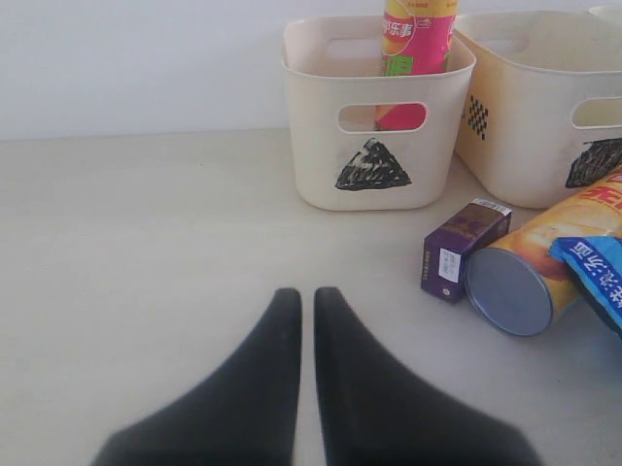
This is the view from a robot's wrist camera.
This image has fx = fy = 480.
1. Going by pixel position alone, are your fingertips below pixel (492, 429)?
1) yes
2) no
2
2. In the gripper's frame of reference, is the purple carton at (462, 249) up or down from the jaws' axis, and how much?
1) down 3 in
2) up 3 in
1
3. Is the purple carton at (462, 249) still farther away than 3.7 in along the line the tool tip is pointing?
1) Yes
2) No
1
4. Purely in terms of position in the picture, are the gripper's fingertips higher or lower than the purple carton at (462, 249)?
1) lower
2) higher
1
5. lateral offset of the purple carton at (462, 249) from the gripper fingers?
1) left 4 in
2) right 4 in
2
